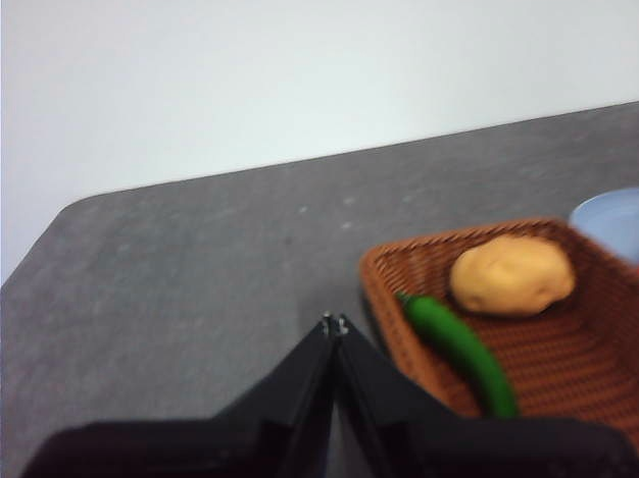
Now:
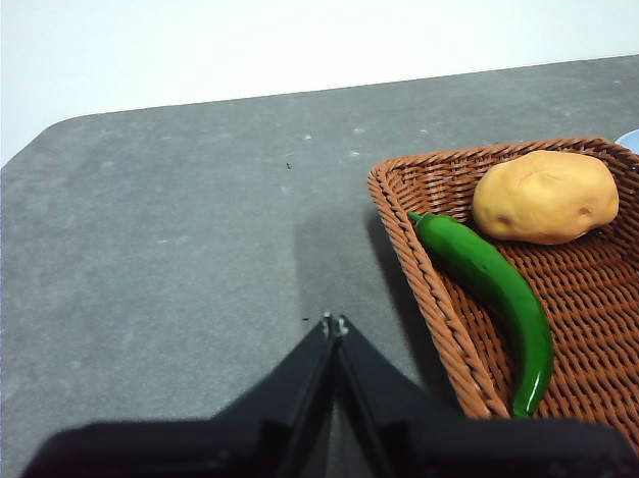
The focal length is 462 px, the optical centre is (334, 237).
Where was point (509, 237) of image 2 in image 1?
[483, 313]
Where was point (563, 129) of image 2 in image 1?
[531, 193]
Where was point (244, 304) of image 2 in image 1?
hidden
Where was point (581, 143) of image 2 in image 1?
[539, 224]
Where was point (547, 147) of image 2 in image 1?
[511, 228]
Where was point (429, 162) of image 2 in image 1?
[411, 248]
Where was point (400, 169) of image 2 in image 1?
[387, 255]
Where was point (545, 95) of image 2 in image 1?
[515, 156]
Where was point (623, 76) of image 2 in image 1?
[585, 133]
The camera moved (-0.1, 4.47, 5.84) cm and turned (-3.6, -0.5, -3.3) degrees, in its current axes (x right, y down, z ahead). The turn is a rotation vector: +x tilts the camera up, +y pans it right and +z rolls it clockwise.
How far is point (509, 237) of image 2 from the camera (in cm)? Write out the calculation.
In image 1: (483, 313)
Lens distortion: small
Corrected for the turn = (483, 313) rotated by (3.6, 0.5, 3.3) degrees = (482, 292)
Disparity in y = 292 − 237 = 55 px
Pixels from centre = 292 − 237 = 55 px
Depth = (focal length × move down − pixels from centre × move ahead) / disparity = (462 × 4.47 − 55 × 5.84) / 55 = (2065.14 − 321.2) / 55 = 1743.94 / 55 = 31.7 cm
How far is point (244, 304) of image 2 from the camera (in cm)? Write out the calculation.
In image 1: hidden, so can't triangulate
Depth ≈ 32.5 cm
